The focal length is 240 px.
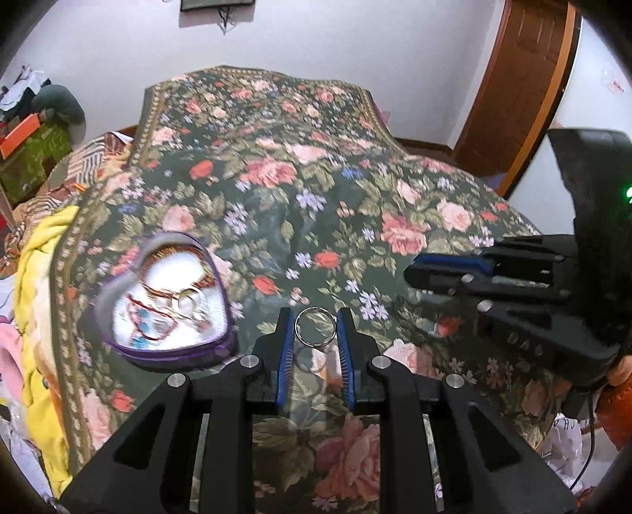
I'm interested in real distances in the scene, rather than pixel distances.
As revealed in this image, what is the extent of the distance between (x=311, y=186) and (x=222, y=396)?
0.694 ft

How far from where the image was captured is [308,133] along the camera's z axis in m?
0.406

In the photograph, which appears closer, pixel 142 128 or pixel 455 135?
pixel 142 128

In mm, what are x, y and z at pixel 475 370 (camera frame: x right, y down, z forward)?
(126, 92, 147)

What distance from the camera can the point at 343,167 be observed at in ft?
0.909

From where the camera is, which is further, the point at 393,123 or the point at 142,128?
the point at 393,123

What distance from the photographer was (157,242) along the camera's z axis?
0.158m

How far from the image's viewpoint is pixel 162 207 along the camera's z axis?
20.9cm

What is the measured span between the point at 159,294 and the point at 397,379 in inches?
5.94

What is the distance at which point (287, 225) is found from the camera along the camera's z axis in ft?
0.717

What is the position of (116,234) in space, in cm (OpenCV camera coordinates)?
(-19.9, -2.0, 18.0)

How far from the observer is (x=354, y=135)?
619 mm

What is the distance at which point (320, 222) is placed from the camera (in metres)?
0.230

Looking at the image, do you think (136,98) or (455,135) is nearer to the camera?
(136,98)

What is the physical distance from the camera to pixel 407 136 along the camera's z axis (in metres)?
1.821

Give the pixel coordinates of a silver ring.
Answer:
(315,327)

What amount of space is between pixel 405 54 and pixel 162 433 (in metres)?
1.958

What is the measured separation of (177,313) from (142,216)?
138 mm
